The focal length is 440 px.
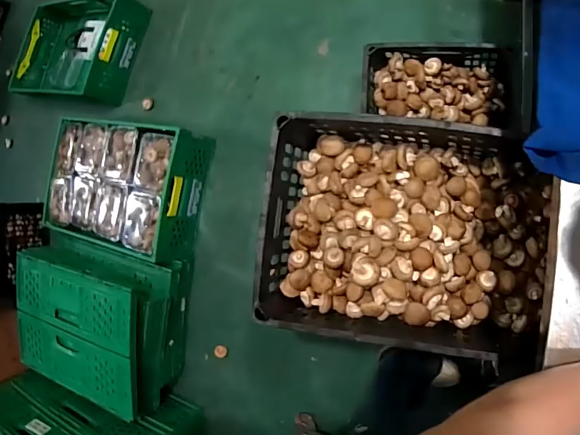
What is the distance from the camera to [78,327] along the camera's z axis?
1.209m

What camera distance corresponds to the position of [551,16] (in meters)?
0.376

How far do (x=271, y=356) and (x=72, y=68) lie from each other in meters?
1.387

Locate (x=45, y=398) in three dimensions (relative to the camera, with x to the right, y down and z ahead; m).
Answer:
(-0.888, 0.552, 1.253)

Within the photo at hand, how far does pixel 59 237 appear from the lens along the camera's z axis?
5.047 ft

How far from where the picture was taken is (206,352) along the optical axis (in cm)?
142.0

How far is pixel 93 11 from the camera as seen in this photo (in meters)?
1.520

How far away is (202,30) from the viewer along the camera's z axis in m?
1.443

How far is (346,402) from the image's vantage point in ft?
4.026

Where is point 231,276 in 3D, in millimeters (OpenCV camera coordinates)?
(-197, 186, 1437)

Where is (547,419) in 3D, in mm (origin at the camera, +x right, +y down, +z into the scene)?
(164, 132, 228)

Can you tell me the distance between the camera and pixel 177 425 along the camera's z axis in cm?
127.4

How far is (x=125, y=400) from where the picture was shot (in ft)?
3.748
